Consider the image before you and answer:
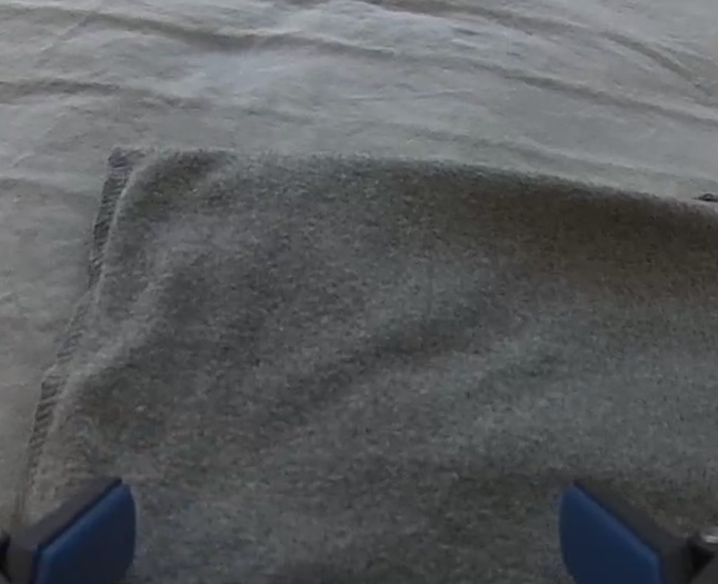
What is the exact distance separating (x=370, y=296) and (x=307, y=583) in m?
0.085

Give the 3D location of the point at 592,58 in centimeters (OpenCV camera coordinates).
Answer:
(11.8, -11.8, 39.7)

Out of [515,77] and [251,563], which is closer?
[251,563]

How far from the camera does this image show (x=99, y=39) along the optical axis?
1.062ft

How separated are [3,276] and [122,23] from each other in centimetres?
15.7

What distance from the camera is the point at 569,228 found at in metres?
0.262

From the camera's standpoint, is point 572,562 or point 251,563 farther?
point 251,563

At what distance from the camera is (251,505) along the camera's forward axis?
0.176m

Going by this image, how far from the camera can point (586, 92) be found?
371 millimetres

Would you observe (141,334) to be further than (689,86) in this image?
No

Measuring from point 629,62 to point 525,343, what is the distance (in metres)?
0.237

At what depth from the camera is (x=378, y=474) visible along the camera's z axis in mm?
185

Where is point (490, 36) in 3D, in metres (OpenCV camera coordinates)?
(0.065, -0.125, 0.392)

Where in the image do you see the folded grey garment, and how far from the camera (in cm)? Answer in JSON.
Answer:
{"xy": [535, 403], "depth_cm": 21.1}

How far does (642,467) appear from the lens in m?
0.200

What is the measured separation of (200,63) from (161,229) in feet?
0.398

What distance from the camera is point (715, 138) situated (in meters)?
0.371

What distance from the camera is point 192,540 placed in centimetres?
16.6
